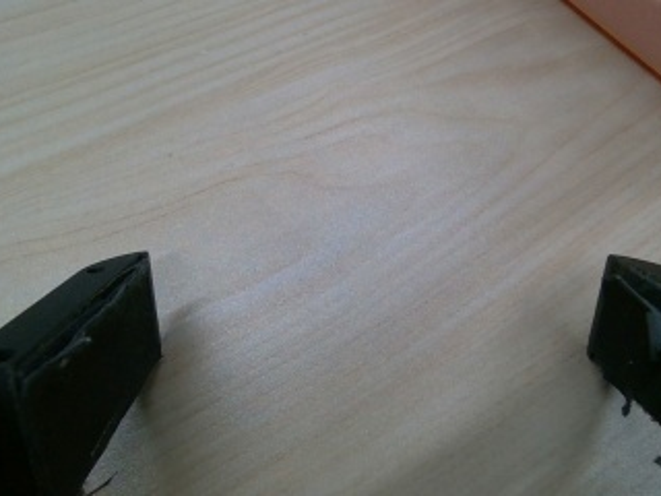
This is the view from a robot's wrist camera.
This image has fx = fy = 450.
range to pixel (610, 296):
8.1 centimeters
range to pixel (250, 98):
13.2 centimeters
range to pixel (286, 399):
9.6 centimeters
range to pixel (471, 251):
11.1 centimeters
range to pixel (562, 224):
11.4 centimeters
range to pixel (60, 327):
6.3 centimeters
